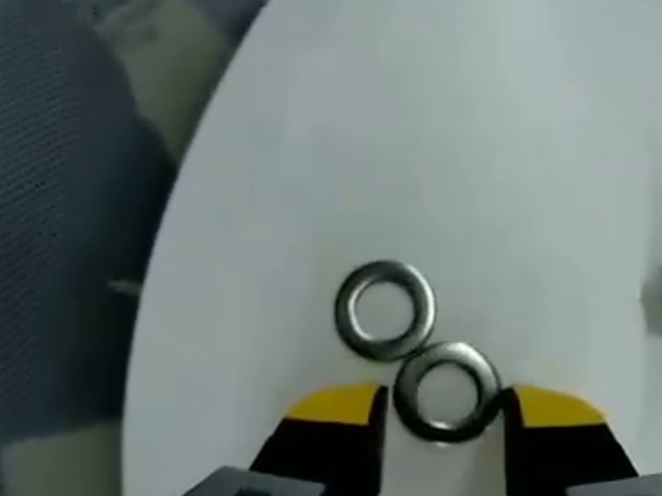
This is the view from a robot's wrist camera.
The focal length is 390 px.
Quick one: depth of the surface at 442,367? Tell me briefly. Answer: It's 4.7 in away.
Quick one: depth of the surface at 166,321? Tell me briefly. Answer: It's 6.0 in away.
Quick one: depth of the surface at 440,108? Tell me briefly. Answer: It's 5.9 in away.
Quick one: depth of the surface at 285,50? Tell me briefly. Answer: It's 7.3 in away.
